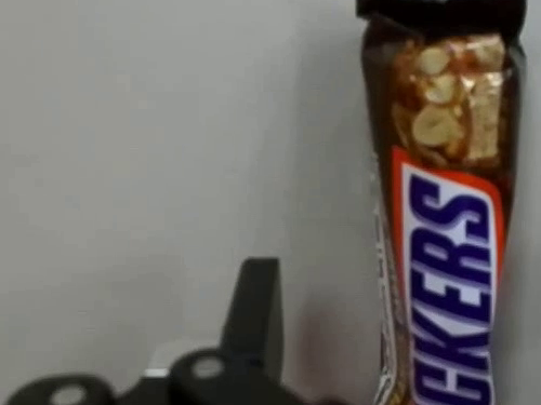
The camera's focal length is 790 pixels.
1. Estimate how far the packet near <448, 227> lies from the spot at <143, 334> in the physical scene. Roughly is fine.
0.08 m
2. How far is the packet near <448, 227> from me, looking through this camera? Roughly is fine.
0.15 m
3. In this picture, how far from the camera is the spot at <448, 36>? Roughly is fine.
0.15 m
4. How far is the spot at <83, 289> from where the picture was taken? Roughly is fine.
0.19 m
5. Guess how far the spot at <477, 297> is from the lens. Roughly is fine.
0.15 m
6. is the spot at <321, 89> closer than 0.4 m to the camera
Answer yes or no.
Yes
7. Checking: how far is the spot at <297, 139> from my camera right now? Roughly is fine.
0.17 m
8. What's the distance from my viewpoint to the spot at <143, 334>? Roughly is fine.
0.19 m
